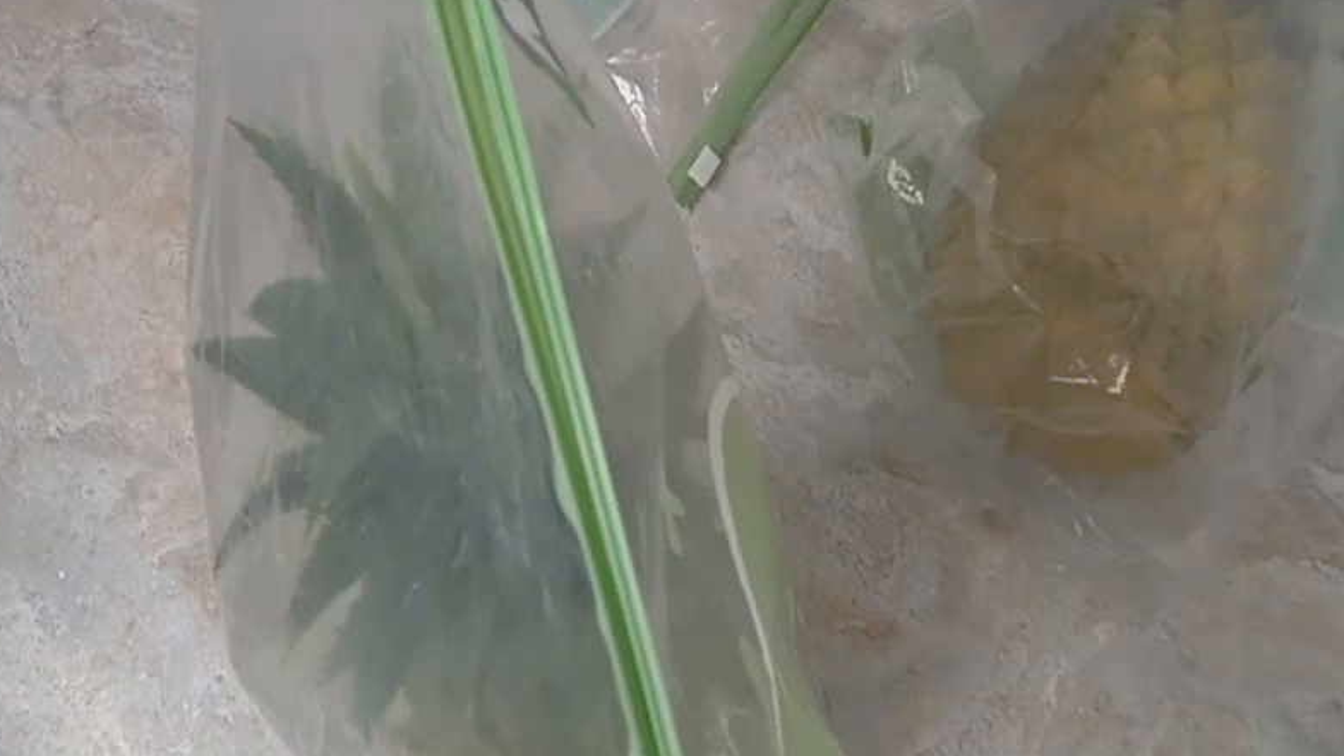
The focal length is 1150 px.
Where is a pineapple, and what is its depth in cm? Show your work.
Position in the image: (1118, 249)
Opposite edges: (1023, 79), (1308, 196)
Span in pixels = √((1308 − 1023)² + (196 − 79)²) = 308 px
Real span ≈ 10.0 cm
Depth = focal length × real span ÷ span in pixels = 1150 × 10.0 ÷ 308 = 37.3 cm
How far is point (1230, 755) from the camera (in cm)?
40.5
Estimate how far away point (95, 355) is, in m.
0.452
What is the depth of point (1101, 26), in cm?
38.8
